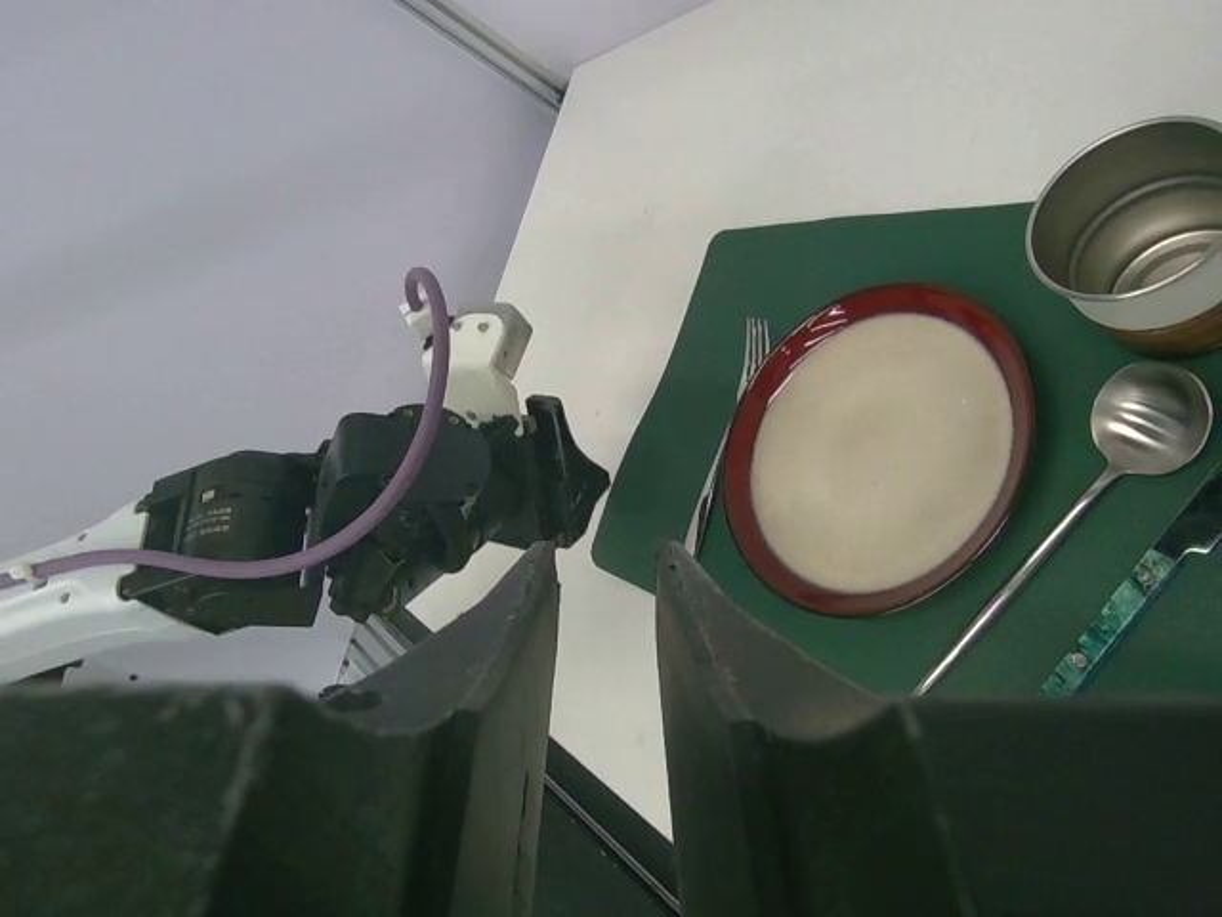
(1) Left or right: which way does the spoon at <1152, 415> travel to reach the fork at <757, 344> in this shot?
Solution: left
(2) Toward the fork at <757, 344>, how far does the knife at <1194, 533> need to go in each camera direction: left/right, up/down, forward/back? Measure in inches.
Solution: 5.6 inches left, 4.7 inches up, 9.1 inches forward
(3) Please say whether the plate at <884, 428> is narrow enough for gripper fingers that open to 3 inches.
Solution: no
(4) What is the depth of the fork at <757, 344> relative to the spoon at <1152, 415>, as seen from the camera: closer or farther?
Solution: farther
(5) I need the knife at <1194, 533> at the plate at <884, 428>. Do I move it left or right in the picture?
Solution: left
